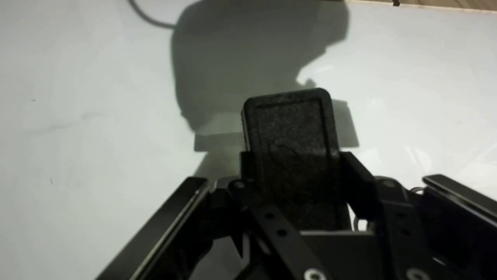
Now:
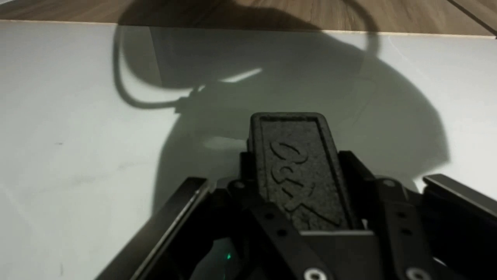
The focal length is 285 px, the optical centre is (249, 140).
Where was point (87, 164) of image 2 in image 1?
[59, 115]
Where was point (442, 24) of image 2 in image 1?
out of view
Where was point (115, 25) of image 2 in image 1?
out of view
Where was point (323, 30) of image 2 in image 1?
out of view
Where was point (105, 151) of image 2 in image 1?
[72, 105]
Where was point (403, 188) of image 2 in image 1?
on the gripper
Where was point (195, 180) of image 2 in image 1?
on the gripper
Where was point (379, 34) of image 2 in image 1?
out of view
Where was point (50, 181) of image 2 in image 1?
[33, 128]
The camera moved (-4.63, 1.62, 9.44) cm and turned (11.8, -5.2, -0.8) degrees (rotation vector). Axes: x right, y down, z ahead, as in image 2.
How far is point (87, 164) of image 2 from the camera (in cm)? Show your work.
In image 1: (59, 115)
Lens distortion: small
With the camera's turn undone = (59, 115) rotated by (-11.8, 5.2, 0.8) degrees = (94, 171)
Disparity in x = 94 − 87 = 7 px, too small to triangulate
Depth by eye ≈ 21.6 cm
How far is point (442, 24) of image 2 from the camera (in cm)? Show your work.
In image 1: out of view, so can't triangulate
Depth by eye ≈ 42.9 cm
